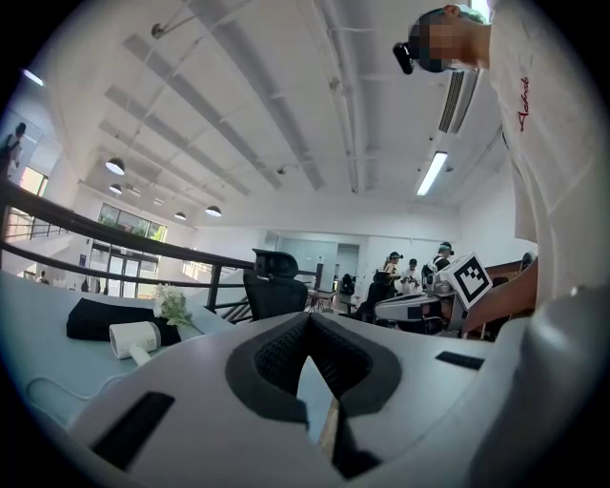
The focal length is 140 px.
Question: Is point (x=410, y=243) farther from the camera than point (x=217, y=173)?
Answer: no

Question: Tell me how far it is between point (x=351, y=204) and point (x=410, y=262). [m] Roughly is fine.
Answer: ~2.2 metres

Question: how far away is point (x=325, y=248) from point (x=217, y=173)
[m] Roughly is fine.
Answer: ~4.5 metres

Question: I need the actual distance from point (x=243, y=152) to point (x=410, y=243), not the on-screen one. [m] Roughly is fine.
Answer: ~5.0 metres

